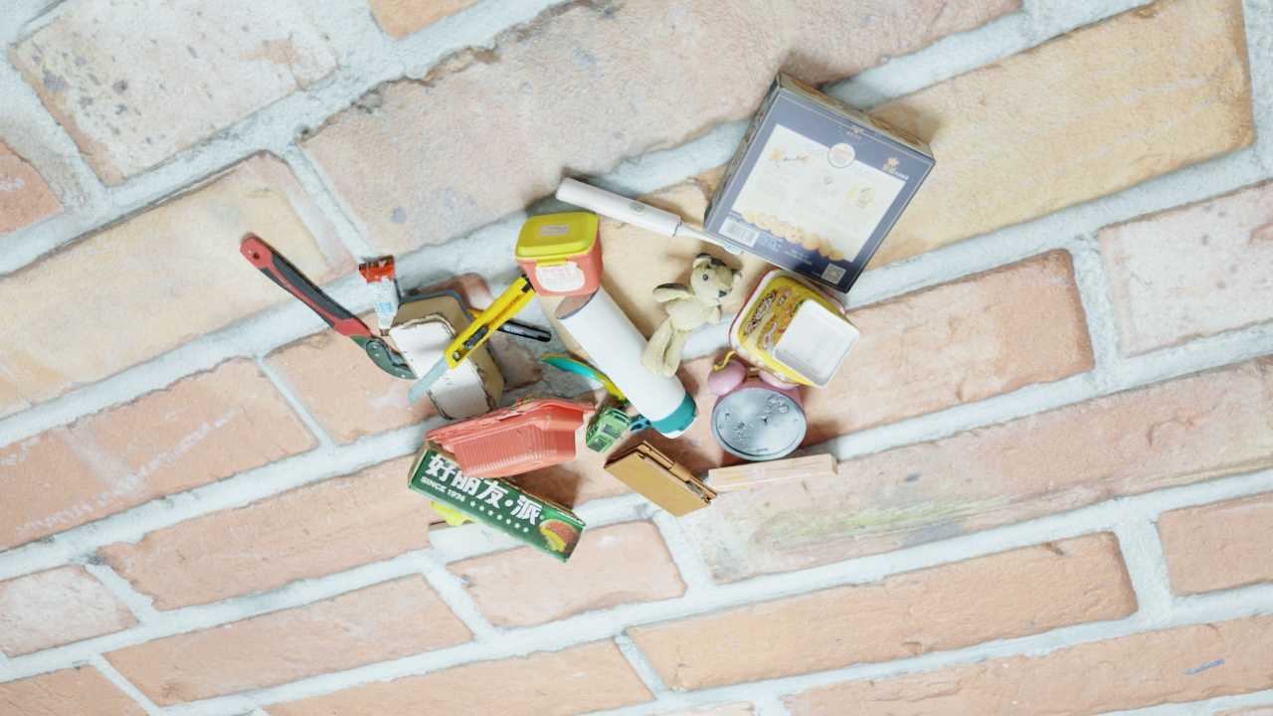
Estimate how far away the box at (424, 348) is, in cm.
114.0
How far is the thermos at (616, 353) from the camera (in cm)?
112.0
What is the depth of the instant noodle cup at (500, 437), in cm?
115.7
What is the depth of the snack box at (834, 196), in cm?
96.9
